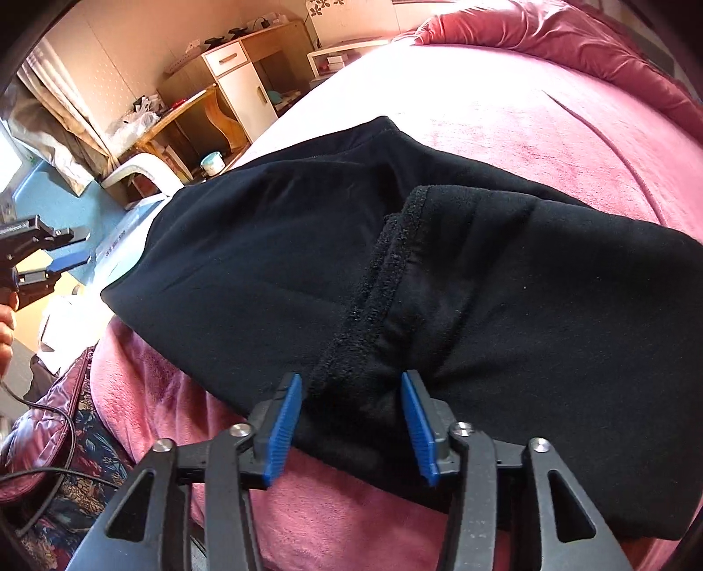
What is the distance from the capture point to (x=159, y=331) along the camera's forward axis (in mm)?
203

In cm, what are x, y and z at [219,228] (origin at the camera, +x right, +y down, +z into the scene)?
(-13.1, -7.8, 24.2)

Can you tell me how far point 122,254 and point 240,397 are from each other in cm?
83.6

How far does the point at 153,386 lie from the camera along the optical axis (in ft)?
0.647

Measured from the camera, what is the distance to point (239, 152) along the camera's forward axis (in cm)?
116.5

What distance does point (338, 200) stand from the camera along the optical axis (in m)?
0.201

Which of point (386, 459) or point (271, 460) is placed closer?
point (271, 460)

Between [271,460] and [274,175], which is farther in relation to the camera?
[274,175]

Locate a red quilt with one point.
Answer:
(571, 39)

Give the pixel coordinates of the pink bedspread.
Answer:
(505, 114)

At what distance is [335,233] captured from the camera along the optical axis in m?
0.191

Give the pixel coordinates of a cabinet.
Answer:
[246,83]

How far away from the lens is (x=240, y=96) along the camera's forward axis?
1.024m

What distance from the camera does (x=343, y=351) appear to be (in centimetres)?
12.8

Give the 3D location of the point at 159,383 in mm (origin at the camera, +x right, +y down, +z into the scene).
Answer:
(-176, 71, 198)

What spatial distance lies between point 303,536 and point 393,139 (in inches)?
11.50

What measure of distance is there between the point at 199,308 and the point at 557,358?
25.0cm

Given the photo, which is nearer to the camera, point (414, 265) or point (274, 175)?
point (414, 265)

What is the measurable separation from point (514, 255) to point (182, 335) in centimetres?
24.1

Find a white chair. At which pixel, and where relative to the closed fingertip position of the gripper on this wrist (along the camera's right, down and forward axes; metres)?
(140, 169), offset (-0.678, -0.481, 0.463)

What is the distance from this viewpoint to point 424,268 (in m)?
0.133

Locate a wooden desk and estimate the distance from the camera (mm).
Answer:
(184,114), 996 mm
